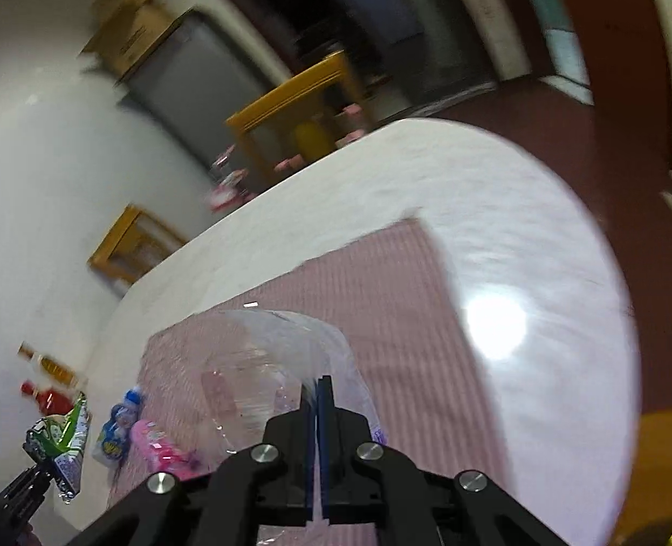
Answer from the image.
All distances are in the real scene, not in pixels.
Prompt: Give me the direct distance from the spot at 186,215 to the spot at 367,253. Round it.
Response: 155 cm

Prompt: What's the depth to the spot at 367,253? Round it.
Response: 44 cm

Prompt: Tell me how far into the scene the spot at 186,215 sits, measured from the camera. Round it.
Response: 168 cm

Prompt: What's the depth of the spot at 59,141 in this frame? Round it.
Response: 102 cm

